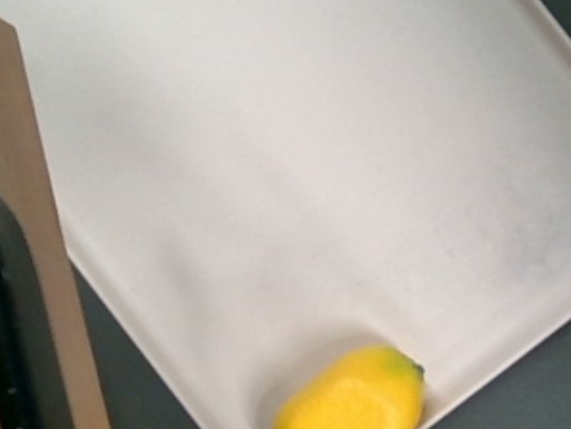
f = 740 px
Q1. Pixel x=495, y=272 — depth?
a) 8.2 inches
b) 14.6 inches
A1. b

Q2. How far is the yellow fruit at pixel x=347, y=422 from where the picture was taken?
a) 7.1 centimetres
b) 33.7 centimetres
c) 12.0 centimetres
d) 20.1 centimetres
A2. b

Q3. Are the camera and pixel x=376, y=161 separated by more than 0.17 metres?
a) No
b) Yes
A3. b

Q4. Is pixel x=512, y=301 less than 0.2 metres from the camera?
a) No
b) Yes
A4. a

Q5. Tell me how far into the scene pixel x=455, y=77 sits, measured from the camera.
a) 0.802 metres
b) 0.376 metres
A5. b

